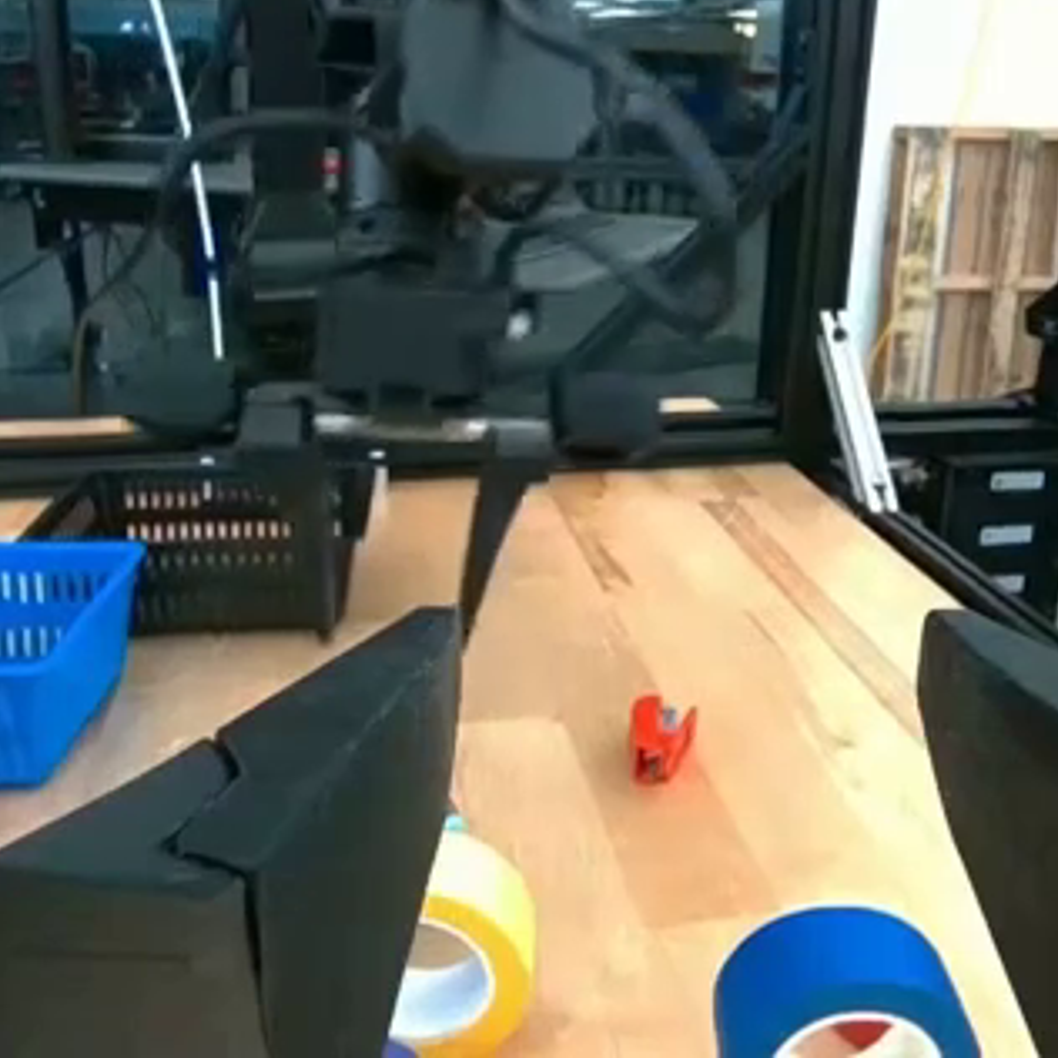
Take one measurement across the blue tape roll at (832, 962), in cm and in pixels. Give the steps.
Real size ≈ 5.7 cm
Edge pixels: (718, 982), (949, 982)
Size in pixels = 949 − 718 = 231 px
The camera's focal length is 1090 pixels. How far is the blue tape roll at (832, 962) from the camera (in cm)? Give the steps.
Depth = focal length × real size ÷ size in pixels = 1090 × 5.7 ÷ 231 = 26.9 cm
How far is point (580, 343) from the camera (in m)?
0.743
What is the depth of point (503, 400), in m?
0.399
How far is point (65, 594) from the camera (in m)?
0.477
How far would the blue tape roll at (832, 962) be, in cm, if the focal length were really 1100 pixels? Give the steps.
Depth = focal length × real size ÷ size in pixels = 1100 × 5.7 ÷ 231 = 27.1 cm
